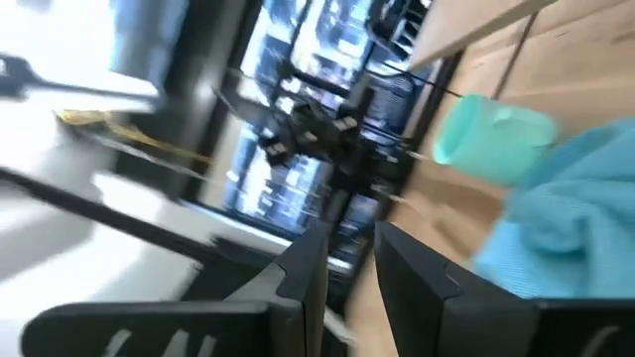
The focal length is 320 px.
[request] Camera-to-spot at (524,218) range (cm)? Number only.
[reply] 25.8
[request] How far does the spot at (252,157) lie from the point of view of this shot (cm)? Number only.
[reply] 368.4
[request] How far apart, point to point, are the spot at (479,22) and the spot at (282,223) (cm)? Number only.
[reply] 356.5
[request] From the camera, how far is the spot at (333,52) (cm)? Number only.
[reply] 363.3
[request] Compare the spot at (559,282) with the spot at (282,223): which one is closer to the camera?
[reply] spot at (559,282)
